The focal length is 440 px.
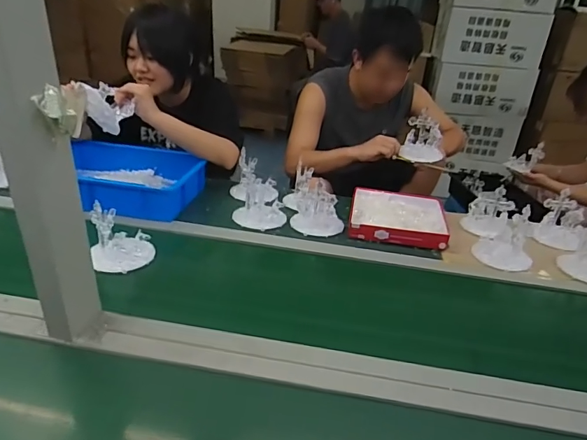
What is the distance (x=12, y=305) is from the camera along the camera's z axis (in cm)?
106.0

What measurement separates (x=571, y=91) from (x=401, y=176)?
2.178 ft

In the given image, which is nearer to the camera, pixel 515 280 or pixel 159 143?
pixel 515 280

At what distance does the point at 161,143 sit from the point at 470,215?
94.9 cm

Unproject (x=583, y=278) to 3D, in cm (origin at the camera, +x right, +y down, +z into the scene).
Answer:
(64.9, 13.0, 95.4)

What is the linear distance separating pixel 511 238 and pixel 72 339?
36.12 inches

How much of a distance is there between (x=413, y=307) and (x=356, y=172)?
1.863ft

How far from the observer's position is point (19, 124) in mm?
544

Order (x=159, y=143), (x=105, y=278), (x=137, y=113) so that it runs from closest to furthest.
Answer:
(x=105, y=278) → (x=137, y=113) → (x=159, y=143)

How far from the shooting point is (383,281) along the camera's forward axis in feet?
3.758

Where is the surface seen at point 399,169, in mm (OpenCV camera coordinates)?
(375, -175, 1539)

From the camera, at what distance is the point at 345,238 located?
41.57 inches

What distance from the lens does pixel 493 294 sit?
45.59 inches

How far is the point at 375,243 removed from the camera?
3.418 feet

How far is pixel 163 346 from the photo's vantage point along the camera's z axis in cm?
69.8

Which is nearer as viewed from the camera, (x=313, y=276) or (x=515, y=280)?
(x=515, y=280)

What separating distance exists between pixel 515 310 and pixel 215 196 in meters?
0.877

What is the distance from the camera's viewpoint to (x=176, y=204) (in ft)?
3.492

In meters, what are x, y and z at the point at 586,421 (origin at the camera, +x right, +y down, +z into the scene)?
(0.653, 0.448, 0.931)

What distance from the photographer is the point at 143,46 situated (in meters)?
1.176

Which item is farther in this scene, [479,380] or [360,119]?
[360,119]

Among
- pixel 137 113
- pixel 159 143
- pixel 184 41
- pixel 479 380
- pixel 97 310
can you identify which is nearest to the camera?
pixel 97 310

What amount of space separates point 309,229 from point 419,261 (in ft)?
0.880
